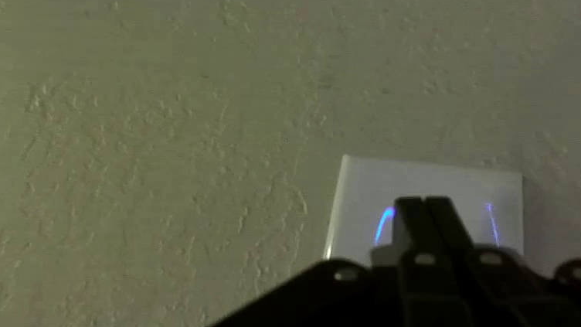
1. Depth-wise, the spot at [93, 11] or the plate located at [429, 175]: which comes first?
plate located at [429, 175]
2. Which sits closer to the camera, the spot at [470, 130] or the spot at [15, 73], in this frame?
spot at [470, 130]
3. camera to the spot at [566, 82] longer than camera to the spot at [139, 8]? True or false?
false
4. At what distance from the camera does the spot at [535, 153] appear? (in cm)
25.3
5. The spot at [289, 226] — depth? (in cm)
24.8
